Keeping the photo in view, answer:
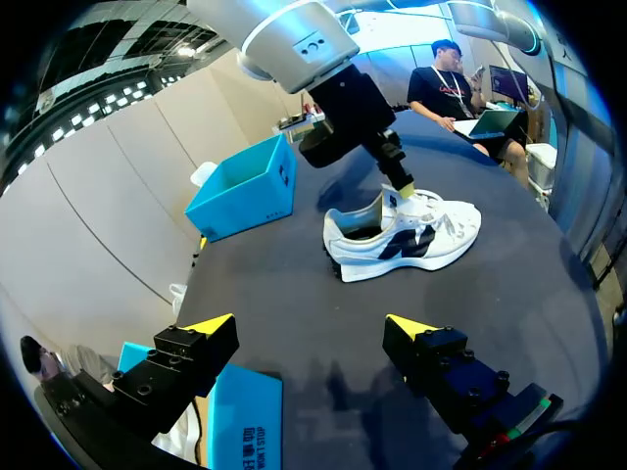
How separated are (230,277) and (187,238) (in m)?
1.825

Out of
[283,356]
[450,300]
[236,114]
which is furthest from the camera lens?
[236,114]

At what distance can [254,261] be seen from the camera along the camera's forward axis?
0.485m

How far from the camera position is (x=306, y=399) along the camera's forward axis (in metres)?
0.236

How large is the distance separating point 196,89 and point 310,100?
1.468 m

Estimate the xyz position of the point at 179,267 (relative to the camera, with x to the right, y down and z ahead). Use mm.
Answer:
(-1255, 267, 1674)

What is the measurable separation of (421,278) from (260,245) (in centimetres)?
38.3

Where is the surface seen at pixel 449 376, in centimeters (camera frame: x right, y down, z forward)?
(4.5, 4.4, 4.5)

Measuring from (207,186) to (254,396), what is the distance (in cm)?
67.9

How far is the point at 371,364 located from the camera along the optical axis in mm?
244

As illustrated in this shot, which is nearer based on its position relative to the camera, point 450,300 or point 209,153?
point 450,300

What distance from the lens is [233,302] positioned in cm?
41.9

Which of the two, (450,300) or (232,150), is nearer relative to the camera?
(450,300)

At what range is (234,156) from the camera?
783 millimetres

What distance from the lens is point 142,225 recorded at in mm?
1346

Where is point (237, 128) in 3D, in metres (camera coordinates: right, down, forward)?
(-0.996, -1.492, 2.372)

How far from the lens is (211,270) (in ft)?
1.729

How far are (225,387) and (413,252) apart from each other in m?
0.314

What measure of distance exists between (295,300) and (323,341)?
0.100 m

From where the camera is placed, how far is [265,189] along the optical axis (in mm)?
498

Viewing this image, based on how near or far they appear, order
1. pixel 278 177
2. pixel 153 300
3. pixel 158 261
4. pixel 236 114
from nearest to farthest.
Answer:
pixel 278 177
pixel 153 300
pixel 158 261
pixel 236 114

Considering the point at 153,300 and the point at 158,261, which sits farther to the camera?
the point at 158,261

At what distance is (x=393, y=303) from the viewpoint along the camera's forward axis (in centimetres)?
29.7
